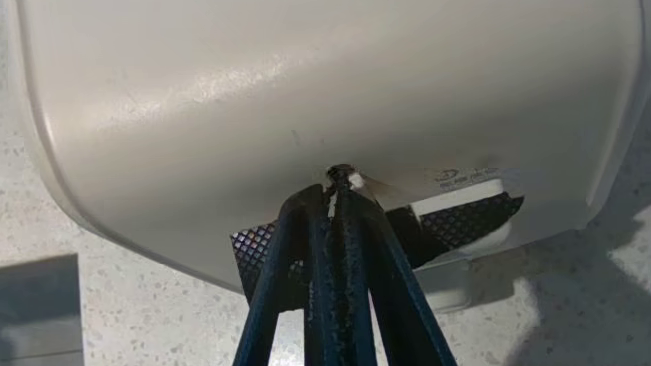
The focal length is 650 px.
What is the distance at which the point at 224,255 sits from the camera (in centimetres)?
15.7

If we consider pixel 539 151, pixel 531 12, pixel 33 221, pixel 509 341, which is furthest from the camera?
pixel 33 221

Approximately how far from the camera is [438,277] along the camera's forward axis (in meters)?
0.263

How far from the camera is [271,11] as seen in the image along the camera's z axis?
0.381 feet

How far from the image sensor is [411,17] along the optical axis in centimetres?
11.2

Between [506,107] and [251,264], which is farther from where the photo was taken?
[251,264]

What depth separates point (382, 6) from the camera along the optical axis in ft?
0.369

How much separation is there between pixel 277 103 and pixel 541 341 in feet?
0.576

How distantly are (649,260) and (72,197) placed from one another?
0.208 m

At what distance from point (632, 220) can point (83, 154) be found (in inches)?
8.10

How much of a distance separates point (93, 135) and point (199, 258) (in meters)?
0.046

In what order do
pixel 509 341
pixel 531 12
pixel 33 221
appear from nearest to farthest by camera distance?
pixel 531 12, pixel 509 341, pixel 33 221

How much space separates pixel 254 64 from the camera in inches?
4.58

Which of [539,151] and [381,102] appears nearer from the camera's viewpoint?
[381,102]

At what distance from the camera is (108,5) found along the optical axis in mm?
124

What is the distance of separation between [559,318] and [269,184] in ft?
0.538

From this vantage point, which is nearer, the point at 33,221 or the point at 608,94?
the point at 608,94

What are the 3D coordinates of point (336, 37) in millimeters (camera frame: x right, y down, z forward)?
(1, -25, 114)

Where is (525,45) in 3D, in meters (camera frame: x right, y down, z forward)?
(0.033, -0.022, 0.112)

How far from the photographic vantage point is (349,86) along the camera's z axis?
11.6 centimetres

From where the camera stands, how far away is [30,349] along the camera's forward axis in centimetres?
127.5

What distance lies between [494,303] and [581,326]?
0.032 meters

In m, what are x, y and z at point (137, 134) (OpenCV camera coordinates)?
(-0.036, -0.009, 0.121)
